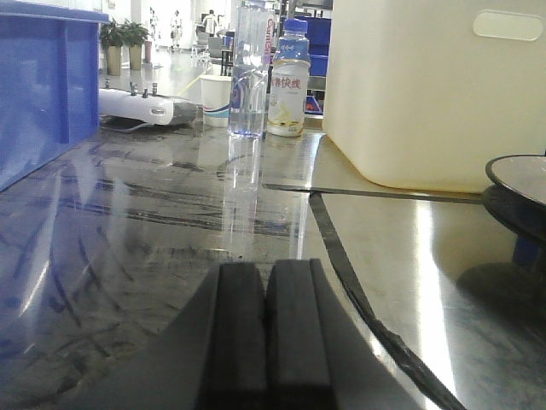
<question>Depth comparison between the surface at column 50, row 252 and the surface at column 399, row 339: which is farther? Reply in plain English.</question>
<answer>the surface at column 50, row 252</answer>
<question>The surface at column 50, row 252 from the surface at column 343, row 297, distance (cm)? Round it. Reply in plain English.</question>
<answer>21 centimeters</answer>
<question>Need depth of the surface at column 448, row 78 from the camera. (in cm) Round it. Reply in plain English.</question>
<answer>Estimated at 46 centimeters.</answer>
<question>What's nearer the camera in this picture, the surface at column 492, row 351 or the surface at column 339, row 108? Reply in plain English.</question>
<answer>The surface at column 492, row 351 is in front.</answer>
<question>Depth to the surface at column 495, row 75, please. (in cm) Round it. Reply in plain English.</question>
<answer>I'd estimate 46 centimeters.</answer>
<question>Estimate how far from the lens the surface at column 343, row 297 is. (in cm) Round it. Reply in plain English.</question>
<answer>Roughly 28 centimeters.</answer>
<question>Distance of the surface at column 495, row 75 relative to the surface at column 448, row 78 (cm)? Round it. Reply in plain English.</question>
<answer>My estimate is 5 centimeters.</answer>
